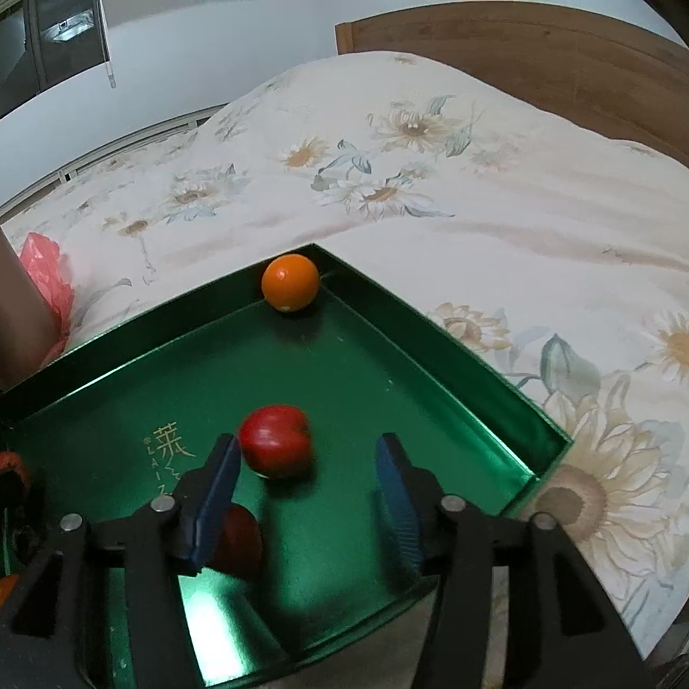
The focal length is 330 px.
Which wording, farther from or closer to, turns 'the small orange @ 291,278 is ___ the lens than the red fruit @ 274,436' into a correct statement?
farther from

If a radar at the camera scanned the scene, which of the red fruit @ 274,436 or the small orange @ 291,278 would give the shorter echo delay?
the red fruit

